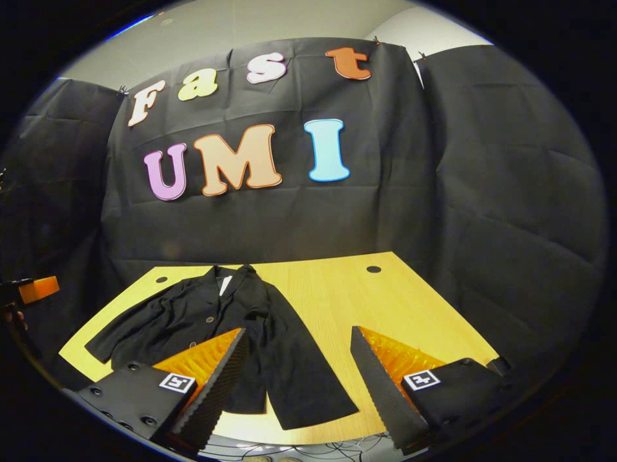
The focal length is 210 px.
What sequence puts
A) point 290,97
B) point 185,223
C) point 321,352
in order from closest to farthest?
point 321,352
point 290,97
point 185,223

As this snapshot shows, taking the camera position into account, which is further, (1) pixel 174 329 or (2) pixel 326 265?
(2) pixel 326 265

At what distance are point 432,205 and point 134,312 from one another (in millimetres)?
1194

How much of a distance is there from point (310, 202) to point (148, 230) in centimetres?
85.4

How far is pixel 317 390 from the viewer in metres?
0.259

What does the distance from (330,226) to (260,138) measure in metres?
0.506

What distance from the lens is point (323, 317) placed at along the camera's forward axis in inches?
18.56

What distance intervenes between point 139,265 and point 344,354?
3.992 ft

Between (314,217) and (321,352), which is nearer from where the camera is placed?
(321,352)

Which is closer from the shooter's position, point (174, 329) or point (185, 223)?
point (174, 329)

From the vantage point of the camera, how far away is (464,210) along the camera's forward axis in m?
0.696

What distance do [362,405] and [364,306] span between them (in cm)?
29.8

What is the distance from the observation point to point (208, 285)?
0.611 m

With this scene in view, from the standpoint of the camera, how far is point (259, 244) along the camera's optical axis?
35.81 inches

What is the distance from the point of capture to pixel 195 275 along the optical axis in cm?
72.5

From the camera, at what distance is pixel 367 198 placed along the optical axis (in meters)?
0.840

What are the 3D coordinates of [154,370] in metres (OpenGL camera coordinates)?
(-0.070, -0.070, -0.057)

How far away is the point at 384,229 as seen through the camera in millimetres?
868

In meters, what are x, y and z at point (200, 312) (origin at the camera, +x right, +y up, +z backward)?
(-0.277, -0.234, -0.466)

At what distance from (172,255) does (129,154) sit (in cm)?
71.8

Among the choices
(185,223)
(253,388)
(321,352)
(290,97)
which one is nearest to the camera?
(253,388)

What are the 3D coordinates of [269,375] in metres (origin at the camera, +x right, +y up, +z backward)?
(-0.065, -0.287, -0.293)

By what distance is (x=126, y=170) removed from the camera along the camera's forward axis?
0.820 m
